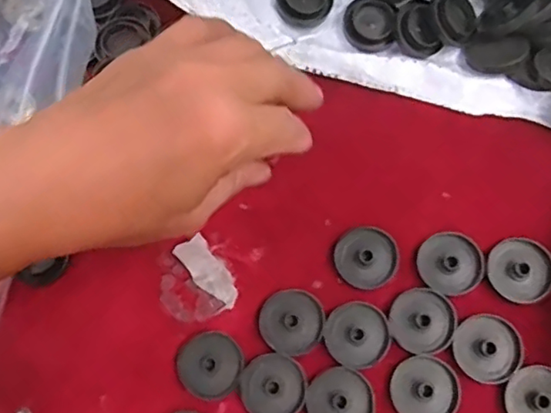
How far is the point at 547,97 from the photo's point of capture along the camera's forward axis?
0.326m

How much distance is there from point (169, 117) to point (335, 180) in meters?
0.133

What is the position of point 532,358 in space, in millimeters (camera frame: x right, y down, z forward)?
(127, 75, 291)

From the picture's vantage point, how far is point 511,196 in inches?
12.49

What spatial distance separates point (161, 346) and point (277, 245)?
0.081 m

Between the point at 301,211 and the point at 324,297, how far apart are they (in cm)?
5.0

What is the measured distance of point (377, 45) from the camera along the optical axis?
341 millimetres

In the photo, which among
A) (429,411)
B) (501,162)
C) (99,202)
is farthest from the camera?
(501,162)

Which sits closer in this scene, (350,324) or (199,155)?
(199,155)

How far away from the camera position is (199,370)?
302 millimetres

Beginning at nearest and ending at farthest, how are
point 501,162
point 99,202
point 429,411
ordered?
point 99,202 → point 429,411 → point 501,162

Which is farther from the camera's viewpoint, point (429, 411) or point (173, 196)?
point (429, 411)

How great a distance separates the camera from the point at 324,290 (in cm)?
31.0

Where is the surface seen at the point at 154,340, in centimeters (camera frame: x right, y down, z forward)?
(-6.4, 7.1, 31.2)

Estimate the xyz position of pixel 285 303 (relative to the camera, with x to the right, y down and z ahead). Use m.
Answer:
(0.005, 0.051, 0.308)

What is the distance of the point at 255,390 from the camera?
29.9 centimetres

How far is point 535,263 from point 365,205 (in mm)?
92

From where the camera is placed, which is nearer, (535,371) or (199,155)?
(199,155)

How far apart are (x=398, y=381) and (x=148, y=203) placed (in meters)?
0.157

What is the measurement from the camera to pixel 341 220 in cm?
32.4

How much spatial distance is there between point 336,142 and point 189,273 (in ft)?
0.362

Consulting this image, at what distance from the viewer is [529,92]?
12.89 inches

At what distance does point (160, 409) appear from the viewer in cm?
30.1
